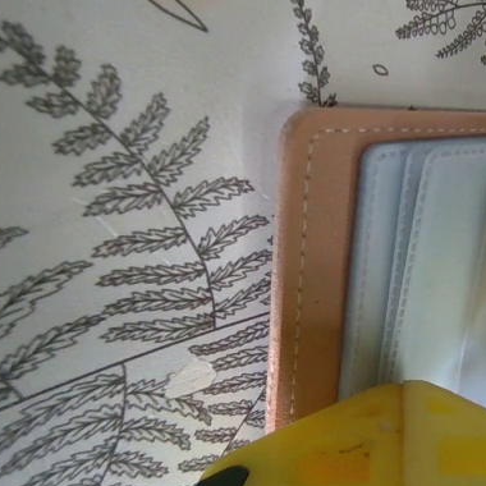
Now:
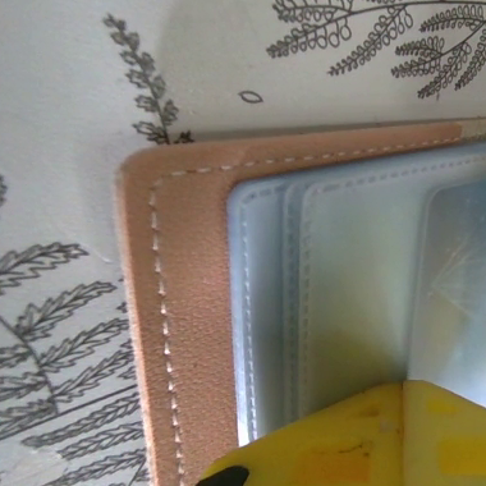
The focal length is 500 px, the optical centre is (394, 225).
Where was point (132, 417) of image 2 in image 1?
[264, 341]
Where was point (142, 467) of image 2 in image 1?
[265, 388]
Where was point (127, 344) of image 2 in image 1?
[269, 274]
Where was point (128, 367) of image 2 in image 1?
[268, 295]
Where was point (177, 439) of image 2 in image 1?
[294, 367]
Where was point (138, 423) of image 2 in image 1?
[267, 347]
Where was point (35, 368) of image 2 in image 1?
[205, 285]
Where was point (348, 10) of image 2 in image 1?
[455, 4]
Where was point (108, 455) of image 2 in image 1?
[244, 373]
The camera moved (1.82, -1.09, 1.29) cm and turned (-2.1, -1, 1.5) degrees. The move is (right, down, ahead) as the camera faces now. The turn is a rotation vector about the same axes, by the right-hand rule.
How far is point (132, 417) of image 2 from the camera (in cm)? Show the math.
In image 1: (264, 341)
Lens distortion: small
Corrected for the turn = (264, 341) rotated by (2.1, 1, -1.5) degrees = (277, 325)
Disparity in x = 277 - 132 = 145 px
Pixels from centre = 277 - 394 = -117 px
Depth = (focal length * move right - pixels from centre * move ahead) / disparity = (500 * 1.82 - (-117) * 1.29) / 145 = (910 - (-150.93)) / 145 = 1060.93 / 145 = 7.3 cm
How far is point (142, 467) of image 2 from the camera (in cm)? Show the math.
In image 1: (265, 388)
Lens distortion: small
Corrected for the turn = (265, 388) rotated by (2.1, 1, -1.5) degrees = (280, 370)
Disparity in x = 280 - 142 = 138 px
Pixels from centre = 280 - 394 = -114 px
Depth = (focal length * move right - pixels from centre * move ahead) / disparity = (500 * 1.82 - (-114) * 1.29) / 138 = (910 - (-147.06)) / 138 = 1057.06 / 138 = 7.7 cm
